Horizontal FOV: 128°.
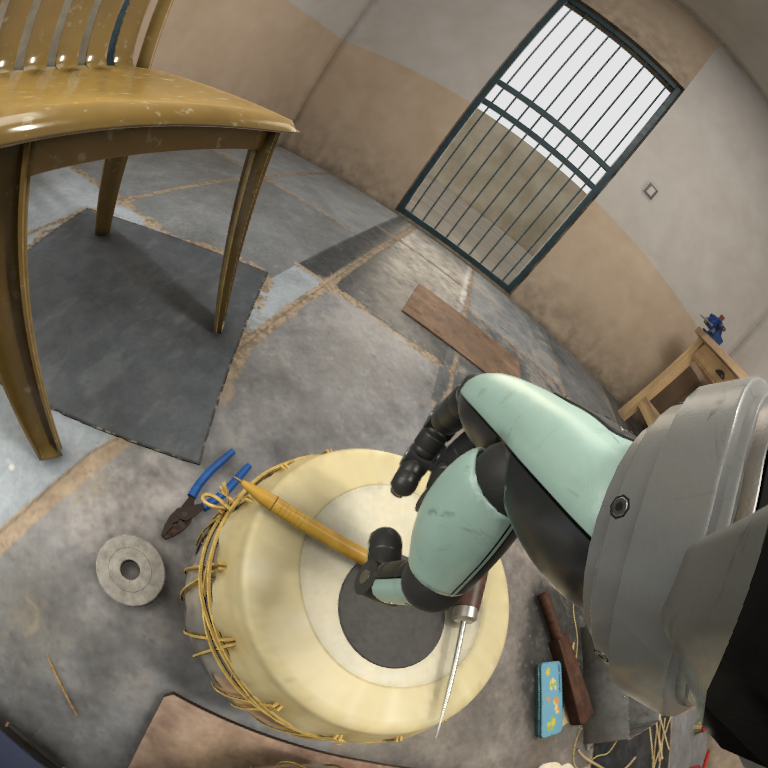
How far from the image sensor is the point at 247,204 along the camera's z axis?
45.1cm

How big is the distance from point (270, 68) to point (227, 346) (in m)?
1.759

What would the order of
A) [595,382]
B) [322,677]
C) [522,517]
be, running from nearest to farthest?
[522,517]
[322,677]
[595,382]

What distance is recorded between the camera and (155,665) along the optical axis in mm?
247

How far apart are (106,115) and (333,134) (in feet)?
7.279

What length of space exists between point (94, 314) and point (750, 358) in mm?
3484

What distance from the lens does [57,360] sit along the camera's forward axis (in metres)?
0.395

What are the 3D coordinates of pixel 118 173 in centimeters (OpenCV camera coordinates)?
(-59.2, -46.9, 49.8)

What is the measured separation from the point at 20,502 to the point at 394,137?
2353 millimetres

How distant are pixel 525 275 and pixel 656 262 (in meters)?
0.964

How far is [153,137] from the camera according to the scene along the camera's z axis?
0.223m

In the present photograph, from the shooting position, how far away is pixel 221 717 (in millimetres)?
234

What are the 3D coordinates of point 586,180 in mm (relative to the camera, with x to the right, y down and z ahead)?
(1260, -1267, 1610)

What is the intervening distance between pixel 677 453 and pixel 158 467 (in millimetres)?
551

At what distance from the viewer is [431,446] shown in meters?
0.177

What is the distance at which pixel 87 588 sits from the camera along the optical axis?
0.257m

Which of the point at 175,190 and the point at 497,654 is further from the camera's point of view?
the point at 175,190

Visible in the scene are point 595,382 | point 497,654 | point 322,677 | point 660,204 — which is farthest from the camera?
point 595,382

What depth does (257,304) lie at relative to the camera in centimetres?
77.4

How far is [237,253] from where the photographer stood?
513mm

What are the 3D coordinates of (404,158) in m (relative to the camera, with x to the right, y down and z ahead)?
(0.129, -1.421, 1.837)

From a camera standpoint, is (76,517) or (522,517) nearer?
(522,517)
